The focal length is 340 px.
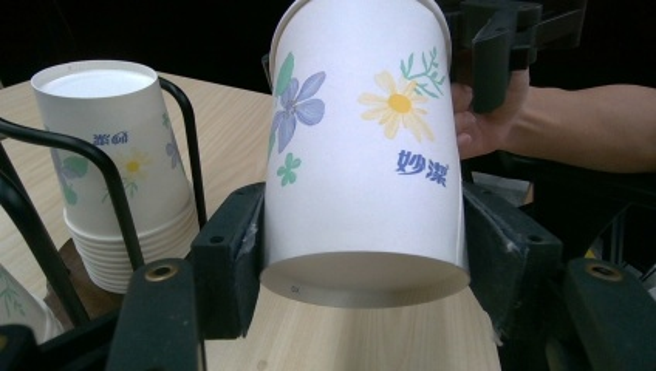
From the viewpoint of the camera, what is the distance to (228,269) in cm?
6.5

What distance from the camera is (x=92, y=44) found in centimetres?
119.9

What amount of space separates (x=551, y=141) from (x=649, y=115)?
89mm

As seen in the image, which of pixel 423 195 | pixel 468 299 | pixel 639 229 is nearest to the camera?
pixel 423 195

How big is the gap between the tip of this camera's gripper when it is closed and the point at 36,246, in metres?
0.124

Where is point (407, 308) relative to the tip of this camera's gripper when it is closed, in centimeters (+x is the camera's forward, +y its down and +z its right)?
(13.7, 8.6, 5.0)

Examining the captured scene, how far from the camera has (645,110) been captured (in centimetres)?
30.9

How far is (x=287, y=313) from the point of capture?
0.765ft

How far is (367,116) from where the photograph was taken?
69 mm

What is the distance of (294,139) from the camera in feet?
0.241

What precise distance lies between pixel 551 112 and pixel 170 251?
33.6 centimetres

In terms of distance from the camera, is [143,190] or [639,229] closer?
[143,190]

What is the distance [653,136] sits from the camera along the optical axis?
31.2 cm

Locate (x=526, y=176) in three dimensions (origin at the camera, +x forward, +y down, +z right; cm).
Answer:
(39.4, -0.9, 23.7)

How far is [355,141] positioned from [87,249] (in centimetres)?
19.5

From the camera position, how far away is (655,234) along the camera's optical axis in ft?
3.551

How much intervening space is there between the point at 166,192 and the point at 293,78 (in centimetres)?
14.3

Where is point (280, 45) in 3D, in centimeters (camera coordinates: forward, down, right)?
(9.0, -3.7, -1.2)

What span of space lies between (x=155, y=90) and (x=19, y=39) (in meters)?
1.448

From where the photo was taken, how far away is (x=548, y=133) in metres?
0.310

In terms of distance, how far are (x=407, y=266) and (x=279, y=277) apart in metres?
0.031

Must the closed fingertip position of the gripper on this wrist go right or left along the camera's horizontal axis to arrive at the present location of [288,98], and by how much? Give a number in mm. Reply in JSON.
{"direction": "left", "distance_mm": 20}

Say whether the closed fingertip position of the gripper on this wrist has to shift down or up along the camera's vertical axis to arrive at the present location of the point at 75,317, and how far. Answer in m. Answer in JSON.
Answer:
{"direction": "down", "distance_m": 0.055}

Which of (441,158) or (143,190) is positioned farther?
(143,190)

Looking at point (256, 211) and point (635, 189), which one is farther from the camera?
point (635, 189)

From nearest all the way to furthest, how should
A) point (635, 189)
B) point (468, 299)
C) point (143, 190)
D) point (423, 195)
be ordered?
point (423, 195)
point (143, 190)
point (468, 299)
point (635, 189)

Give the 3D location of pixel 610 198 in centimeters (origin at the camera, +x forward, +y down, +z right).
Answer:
(35.7, 1.5, 30.5)
